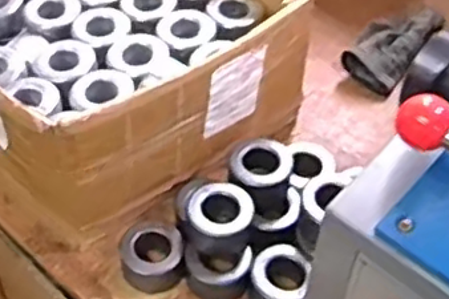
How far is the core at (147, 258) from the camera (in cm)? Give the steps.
Endpoints: (151, 223), (151, 293)
Real size ≈ 6.8 cm
Apparent size = 293 - 223 = 70 px
Focal length ≈ 740 px
Distance = focal length * real size / apparent size = 740 * 6.8 / 70 = 71.9 cm
